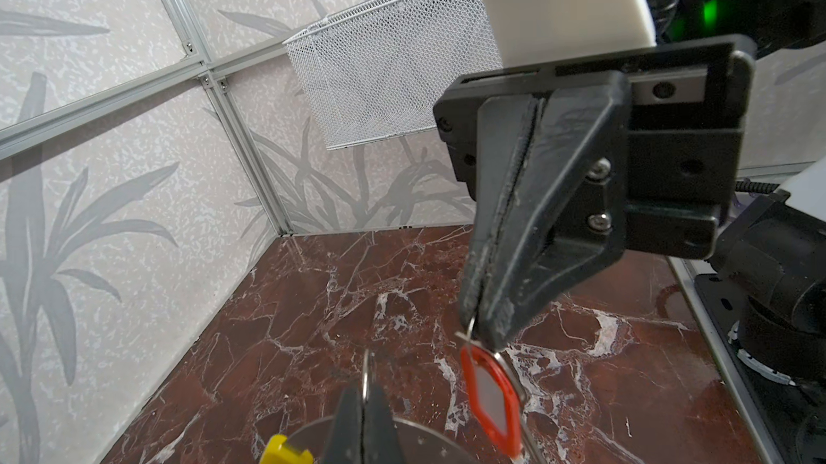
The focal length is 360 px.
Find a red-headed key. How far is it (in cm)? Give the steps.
Pixel: (492, 397)
Edges: (471, 410), (514, 388)
Apparent size = √((514 − 471)² + (410 − 388)²) = 48 px
Physical size ≈ 1.5 cm
Distance from the camera = focal length × physical size / apparent size = 360 × 1.5 / 48 = 11.2 cm
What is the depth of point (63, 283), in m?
0.504
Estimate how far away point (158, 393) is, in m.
0.555
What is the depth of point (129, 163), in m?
0.601
